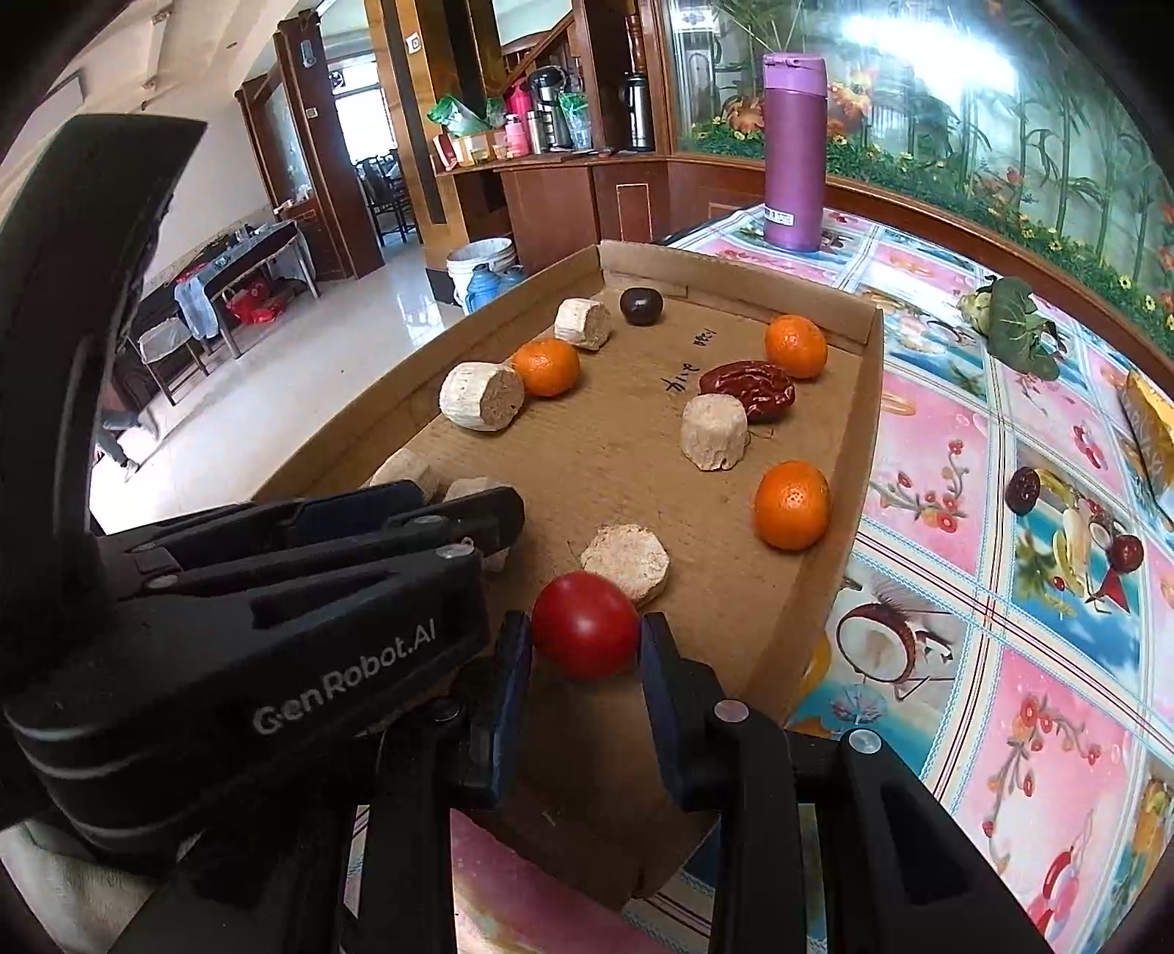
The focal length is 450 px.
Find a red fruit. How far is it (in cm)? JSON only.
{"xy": [585, 621], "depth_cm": 11.1}
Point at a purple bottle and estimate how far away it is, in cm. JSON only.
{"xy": [805, 153], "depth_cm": 28.6}
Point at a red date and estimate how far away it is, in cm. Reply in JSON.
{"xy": [764, 389], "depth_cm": 18.3}
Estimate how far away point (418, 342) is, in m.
1.940
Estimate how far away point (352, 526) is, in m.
0.136
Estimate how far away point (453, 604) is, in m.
0.066
